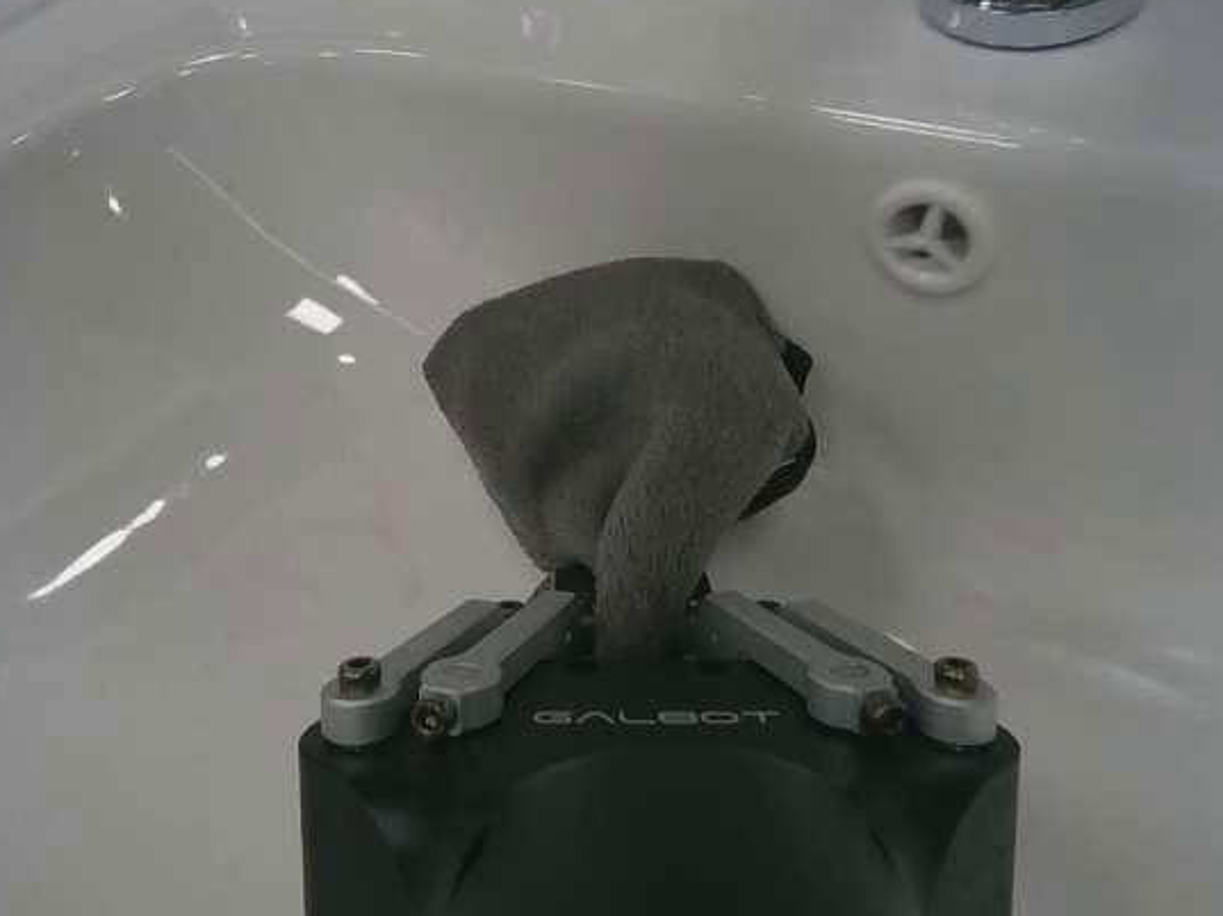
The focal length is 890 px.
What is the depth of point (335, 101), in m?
0.283
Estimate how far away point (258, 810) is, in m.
0.245
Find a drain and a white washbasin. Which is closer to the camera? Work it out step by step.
Drain: pixel (928, 233), depth ≈ 20.0 cm
White washbasin: pixel (190, 206), depth ≈ 29.8 cm
Compare the depths: 20.0 < 29.8
Answer: drain
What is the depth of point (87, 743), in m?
0.263
